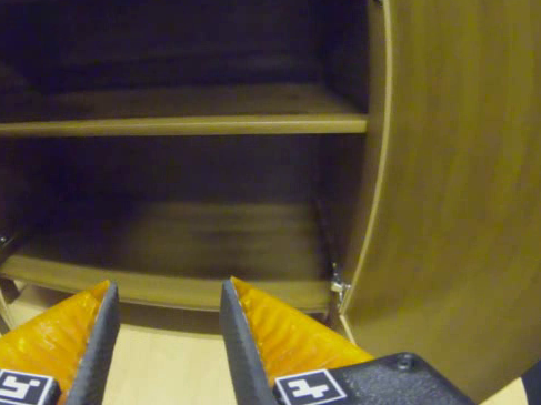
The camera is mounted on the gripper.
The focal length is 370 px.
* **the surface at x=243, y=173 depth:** 73.3 cm
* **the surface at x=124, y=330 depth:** 54.0 cm
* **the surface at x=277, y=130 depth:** 33.3 cm
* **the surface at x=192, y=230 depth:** 65.6 cm
